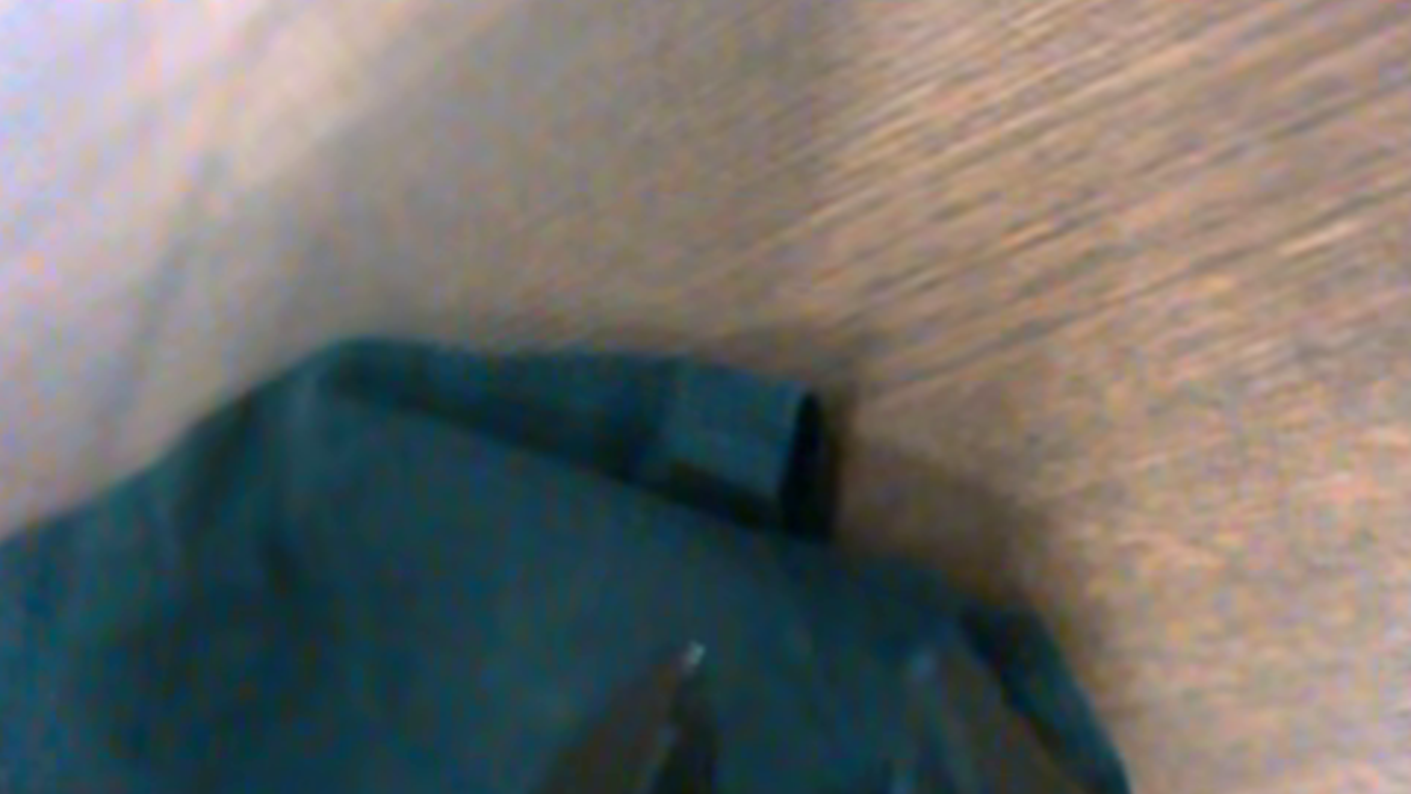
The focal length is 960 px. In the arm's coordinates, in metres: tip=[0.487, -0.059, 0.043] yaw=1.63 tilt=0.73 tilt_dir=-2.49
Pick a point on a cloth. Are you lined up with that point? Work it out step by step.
Cloth: pixel (270, 668)
Going straight down, the gripper lands at: (949, 636)
Gap right in the picture ≈ -0.152 m
Gap up in the picture ≈ -0.018 m
Picture right, in the arm's axes = (cos(yaw), sin(yaw)) = (cos(1.63), sin(1.63)) = (-0.059, 0.998)
Picture up, in the arm's axes = (-sin(yaw), cos(yaw)) = (-0.998, -0.059)
Move = gap right × picture right + gap up × picture up = -0.152 × (-0.059, 0.998) + (-0.018) × (-0.998, -0.059) = (0.027, -0.151) m
Goal = tip + move = (0.487, -0.059) + (0.027, -0.151) = (0.514, -0.210) m
Distance to move = √(0.027² + (-0.151)²) = 0.153 m
Lined up (within 0.02 m)? 0.153 ≥ 0.02, so no
